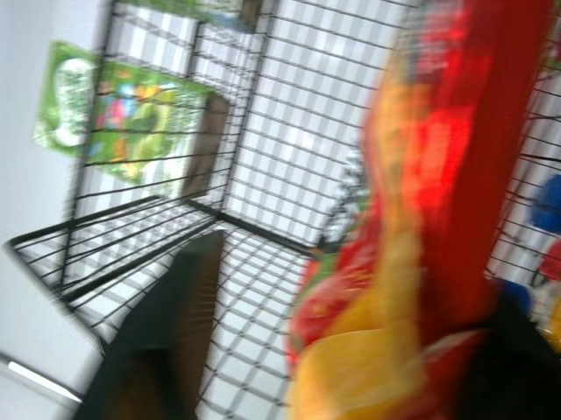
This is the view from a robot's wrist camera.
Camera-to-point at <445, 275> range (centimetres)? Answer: 6.5 cm
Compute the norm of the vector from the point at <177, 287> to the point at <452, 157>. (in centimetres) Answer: 6.1 cm
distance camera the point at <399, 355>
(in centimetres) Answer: 6.1 cm
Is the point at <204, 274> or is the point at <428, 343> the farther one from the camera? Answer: The point at <204, 274>
